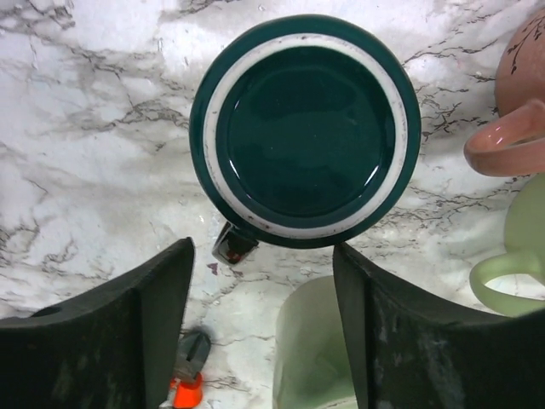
> If the camera were level and pointing due north, would the handle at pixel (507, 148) be toward the west or east?
East.
> Which is horizontally closer to the right edge of the image, the dark green mug or the handle?
The handle.
